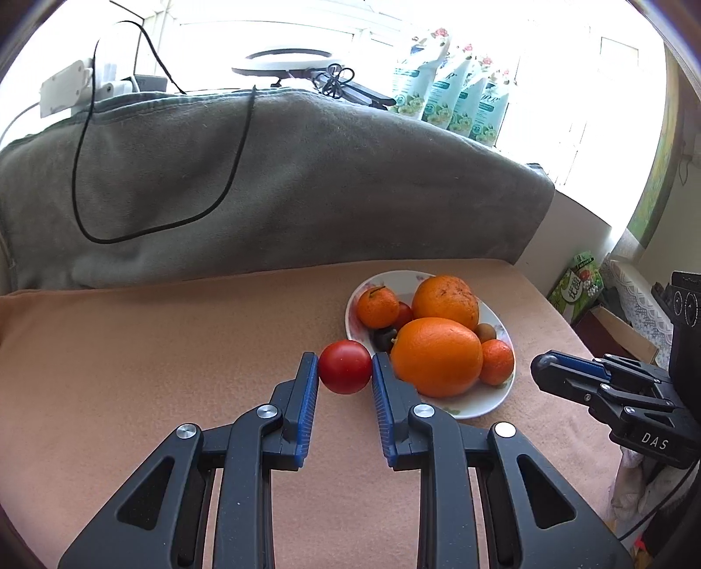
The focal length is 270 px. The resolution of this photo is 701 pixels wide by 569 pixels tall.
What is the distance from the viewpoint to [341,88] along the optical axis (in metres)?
0.266

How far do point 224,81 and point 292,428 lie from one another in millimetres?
1026

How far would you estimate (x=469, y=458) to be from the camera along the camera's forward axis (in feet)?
0.208

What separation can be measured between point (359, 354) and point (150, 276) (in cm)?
22.6

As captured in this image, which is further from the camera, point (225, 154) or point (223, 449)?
point (225, 154)

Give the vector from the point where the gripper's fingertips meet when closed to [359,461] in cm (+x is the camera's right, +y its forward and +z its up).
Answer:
(1.0, 3.4, -8.7)

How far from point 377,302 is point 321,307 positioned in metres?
0.070

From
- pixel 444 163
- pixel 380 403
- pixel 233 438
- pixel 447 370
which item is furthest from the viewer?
pixel 444 163

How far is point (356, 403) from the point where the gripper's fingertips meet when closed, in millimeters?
90

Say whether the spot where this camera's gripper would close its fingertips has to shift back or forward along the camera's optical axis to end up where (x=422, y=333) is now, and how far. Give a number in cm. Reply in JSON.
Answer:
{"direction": "forward", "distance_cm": 6.3}

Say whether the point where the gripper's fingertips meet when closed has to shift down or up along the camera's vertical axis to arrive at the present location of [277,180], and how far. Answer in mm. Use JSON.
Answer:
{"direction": "up", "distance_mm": 129}

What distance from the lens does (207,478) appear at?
6.0 centimetres

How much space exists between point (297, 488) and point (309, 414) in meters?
0.105

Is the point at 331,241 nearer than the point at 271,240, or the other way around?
the point at 271,240

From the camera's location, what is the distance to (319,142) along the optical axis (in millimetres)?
203

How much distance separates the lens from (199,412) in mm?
165

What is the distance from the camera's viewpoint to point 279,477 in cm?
14.5

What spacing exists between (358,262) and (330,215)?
8.7 centimetres

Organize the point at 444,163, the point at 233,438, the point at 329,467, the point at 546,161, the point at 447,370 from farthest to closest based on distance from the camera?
the point at 546,161, the point at 444,163, the point at 447,370, the point at 329,467, the point at 233,438

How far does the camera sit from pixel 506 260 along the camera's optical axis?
0.444m

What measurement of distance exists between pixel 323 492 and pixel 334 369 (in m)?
0.105

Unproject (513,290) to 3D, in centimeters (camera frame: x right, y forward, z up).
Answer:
(27.3, 37.8, 0.1)

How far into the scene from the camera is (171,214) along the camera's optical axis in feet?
0.641

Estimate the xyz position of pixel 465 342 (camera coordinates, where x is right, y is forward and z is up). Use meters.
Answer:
(0.089, 0.185, -0.038)

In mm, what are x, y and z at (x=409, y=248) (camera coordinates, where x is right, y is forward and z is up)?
(83, 340, 55)

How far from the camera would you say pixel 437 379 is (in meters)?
0.182

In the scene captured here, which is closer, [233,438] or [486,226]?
[233,438]
